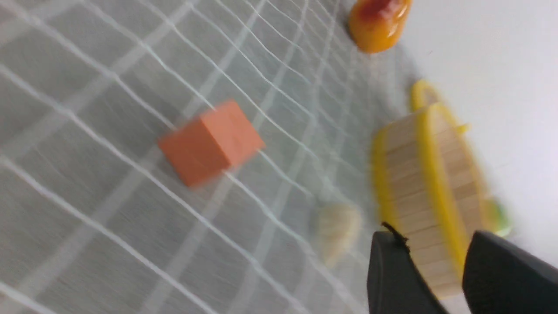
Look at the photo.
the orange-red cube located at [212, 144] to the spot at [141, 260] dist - 0.06 metres
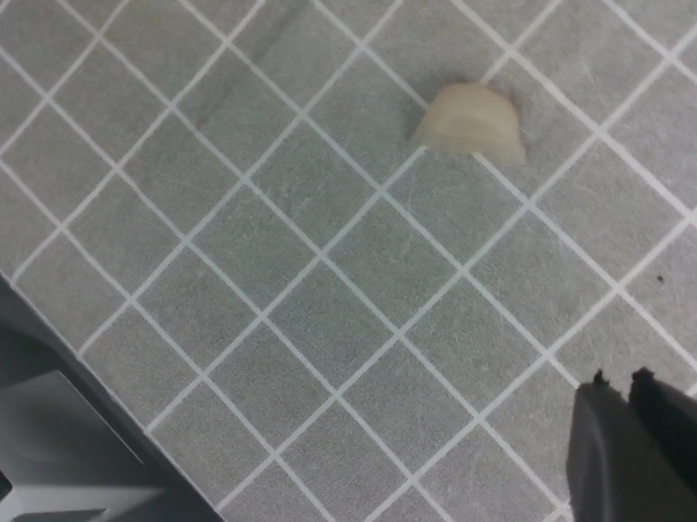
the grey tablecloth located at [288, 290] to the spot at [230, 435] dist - 0.07 metres
